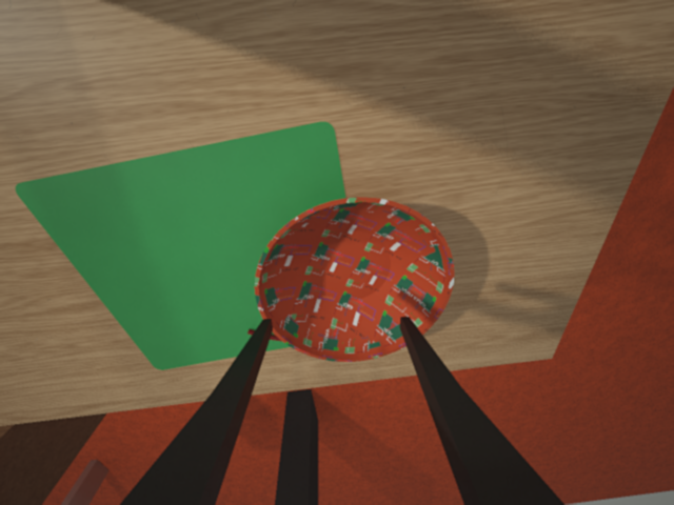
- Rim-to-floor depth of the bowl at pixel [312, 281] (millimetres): 50 mm
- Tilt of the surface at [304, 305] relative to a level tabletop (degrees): 39°
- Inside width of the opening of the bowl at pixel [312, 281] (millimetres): 188 mm
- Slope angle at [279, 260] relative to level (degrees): 47°
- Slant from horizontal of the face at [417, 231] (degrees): 50°
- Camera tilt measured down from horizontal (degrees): 62°
